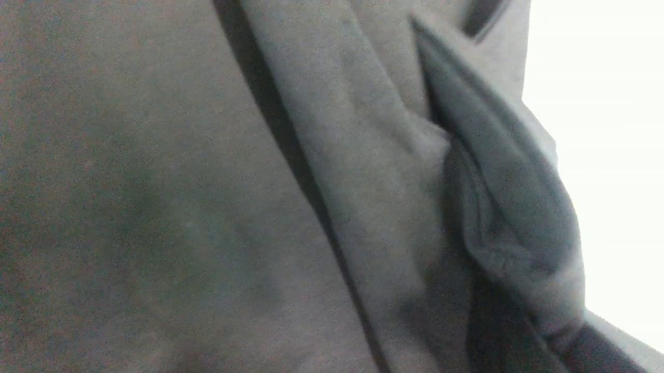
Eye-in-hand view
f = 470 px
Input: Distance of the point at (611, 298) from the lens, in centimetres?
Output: 19.4 cm
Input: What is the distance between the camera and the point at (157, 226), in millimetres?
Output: 109 mm
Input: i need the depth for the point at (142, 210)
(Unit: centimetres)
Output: 10.8 cm
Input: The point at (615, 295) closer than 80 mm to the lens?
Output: No
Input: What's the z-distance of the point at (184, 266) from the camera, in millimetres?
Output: 110 mm
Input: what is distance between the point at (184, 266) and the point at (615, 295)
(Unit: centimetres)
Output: 17.4 cm
